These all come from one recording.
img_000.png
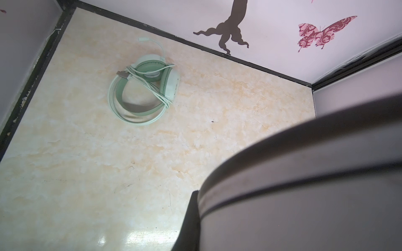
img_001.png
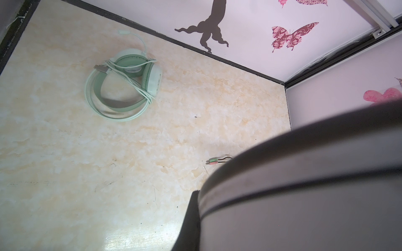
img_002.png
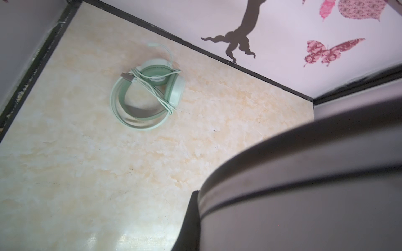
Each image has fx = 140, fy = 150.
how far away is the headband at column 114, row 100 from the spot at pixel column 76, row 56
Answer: Straight line: 0.166 metres.
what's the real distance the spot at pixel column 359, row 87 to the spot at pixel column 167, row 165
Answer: I'd say 0.908 metres.
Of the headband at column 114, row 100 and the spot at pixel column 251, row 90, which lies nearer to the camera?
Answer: The headband at column 114, row 100 is in front.
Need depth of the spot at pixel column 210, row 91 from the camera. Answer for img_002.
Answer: That's 0.564 metres.
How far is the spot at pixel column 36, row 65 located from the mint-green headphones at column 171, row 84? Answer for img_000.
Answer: It comes to 0.414 metres.
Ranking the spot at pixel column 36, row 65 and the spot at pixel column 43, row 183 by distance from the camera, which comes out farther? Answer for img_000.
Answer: The spot at pixel column 36, row 65 is the farther one.
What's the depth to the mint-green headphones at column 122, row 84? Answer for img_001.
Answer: The mint-green headphones at column 122, row 84 sit about 0.470 metres away.
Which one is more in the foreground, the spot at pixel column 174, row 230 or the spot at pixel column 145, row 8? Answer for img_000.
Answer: I'd say the spot at pixel column 174, row 230.
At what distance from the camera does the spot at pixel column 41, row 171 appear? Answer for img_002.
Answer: About 0.340 metres from the camera.
